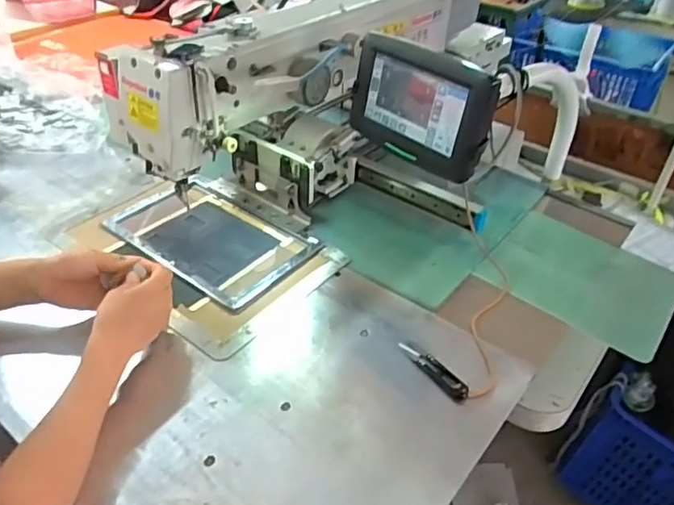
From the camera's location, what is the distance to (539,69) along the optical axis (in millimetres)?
1074

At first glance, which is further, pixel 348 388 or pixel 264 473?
pixel 348 388

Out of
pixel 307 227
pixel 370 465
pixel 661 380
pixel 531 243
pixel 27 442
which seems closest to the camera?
pixel 27 442

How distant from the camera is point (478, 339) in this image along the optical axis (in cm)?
73.3

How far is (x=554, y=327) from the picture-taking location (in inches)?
31.13

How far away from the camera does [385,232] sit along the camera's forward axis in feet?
3.14

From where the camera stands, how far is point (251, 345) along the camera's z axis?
2.323 feet

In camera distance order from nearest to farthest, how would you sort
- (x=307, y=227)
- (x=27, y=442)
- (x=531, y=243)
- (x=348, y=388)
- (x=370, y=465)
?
(x=27, y=442) < (x=370, y=465) < (x=348, y=388) < (x=307, y=227) < (x=531, y=243)

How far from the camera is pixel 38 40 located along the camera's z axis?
1.84 m

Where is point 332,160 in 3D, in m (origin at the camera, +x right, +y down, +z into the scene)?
(-0.007, -0.162, 1.003)

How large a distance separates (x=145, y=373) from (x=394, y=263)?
0.42 meters

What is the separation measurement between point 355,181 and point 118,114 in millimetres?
406

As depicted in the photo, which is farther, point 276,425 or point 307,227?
point 307,227

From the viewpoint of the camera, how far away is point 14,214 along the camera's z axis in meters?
0.91

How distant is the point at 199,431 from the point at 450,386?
0.938 feet

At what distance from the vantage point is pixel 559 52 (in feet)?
6.80

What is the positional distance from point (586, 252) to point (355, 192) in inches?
16.20

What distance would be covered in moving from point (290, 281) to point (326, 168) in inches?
11.01

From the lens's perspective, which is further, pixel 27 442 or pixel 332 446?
pixel 332 446

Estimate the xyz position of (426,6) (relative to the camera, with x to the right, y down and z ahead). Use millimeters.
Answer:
(189, -519, 1213)

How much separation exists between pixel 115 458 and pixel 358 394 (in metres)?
0.27

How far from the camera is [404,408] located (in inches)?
25.33

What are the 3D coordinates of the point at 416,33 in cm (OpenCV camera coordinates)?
(16.4, -45.5, 119.1)
